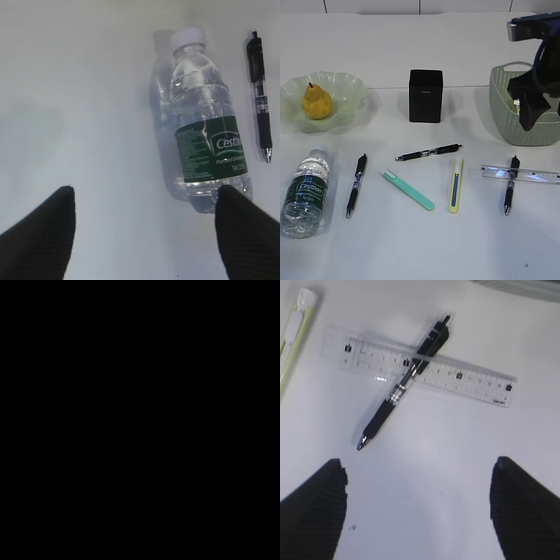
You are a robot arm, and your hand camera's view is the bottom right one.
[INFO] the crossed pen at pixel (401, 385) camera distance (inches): 10.8
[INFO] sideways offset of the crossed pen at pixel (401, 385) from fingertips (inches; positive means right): -0.4
